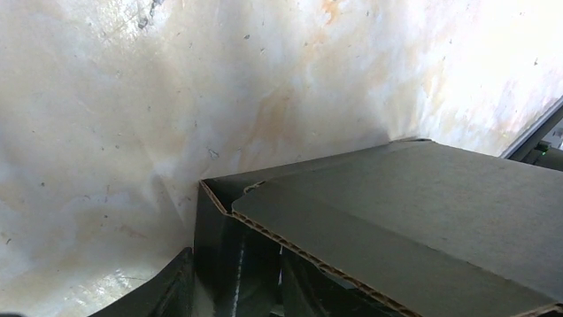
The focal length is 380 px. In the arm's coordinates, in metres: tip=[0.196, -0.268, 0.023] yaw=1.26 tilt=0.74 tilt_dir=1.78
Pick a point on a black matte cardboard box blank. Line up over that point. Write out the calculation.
Black matte cardboard box blank: pixel (461, 232)
Where the gripper would land: (240, 253)
Offset right in the picture ~ 0.044 m
Offset up in the picture ~ 0.024 m
Picture right, in the arm's axes = (cos(yaw), sin(yaw)) = (cos(1.26), sin(1.26)) = (0.306, 0.952)
Picture up, in the arm's axes = (-sin(yaw), cos(yaw)) = (-0.952, 0.306)
Move = offset right * picture right + offset up * picture up = 0.044 * (0.306, 0.952) + 0.024 * (-0.952, 0.306) = (-0.009, 0.049) m
New position = tip + move = (0.196, -0.268) + (-0.009, 0.049) = (0.187, -0.219) m
Length of the move = sqrt((-0.009)**2 + 0.049**2) = 0.050 m
Already lined up (within 0.02 m)? 0.050 >= 0.02, so no
